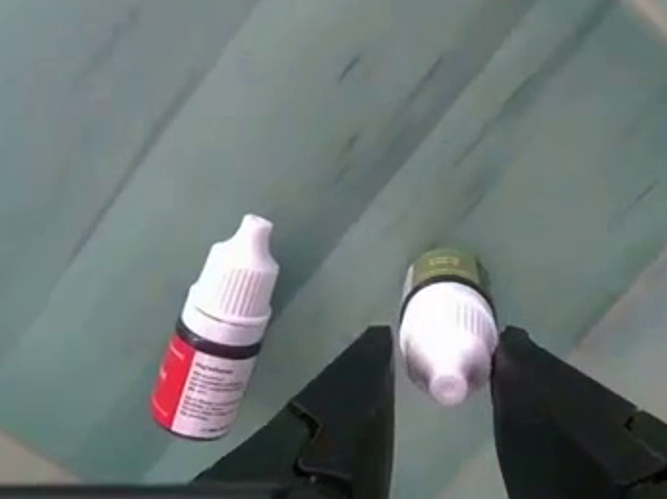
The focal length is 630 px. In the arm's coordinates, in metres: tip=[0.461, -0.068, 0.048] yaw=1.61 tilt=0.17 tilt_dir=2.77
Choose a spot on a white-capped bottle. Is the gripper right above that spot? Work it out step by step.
White-capped bottle: at (449, 322)
Where the gripper would land: (453, 362)
Offset right in the picture ≈ -0.002 m
Offset up in the picture ≈ 0.009 m
Picture right, in the arm's axes = (cos(yaw), sin(yaw)) = (cos(1.61), sin(1.61)) = (-0.039, 0.999)
Picture up, in the arm's axes = (-sin(yaw), cos(yaw)) = (-0.999, -0.039)
Move = offset right × picture right + offset up × picture up = -0.002 × (-0.039, 0.999) + 0.009 × (-0.999, -0.039) = (-0.009, -0.002) m
Goal = tip + move = (0.461, -0.068) + (-0.009, -0.002) = (0.452, -0.070) m
Length of the move = √((-0.009)² + (-0.002)²) = 0.009 m
Lined up (within 0.02 m)? 0.009 < 0.02, so yes
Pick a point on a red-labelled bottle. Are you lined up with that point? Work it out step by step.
Red-labelled bottle: at (225, 316)
Where the gripper would land: (453, 362)
Offset right in the picture ≈ -0.043 m
Offset up in the picture ≈ 0.004 m
Picture right, in the arm's axes = (cos(yaw), sin(yaw)) = (cos(1.61), sin(1.61)) = (-0.039, 0.999)
Picture up, in the arm's axes = (-sin(yaw), cos(yaw)) = (-0.999, -0.039)
Move = offset right × picture right + offset up × picture up = -0.043 × (-0.039, 0.999) + 0.004 × (-0.999, -0.039) = (-0.002, -0.043) m
Goal = tip + move = (0.461, -0.068) + (-0.002, -0.043) = (0.459, -0.111) m
Length of the move = √((-0.002)² + (-0.043)²) = 0.043 m
Lined up (within 0.02 m)? 0.043 ≥ 0.02, so no
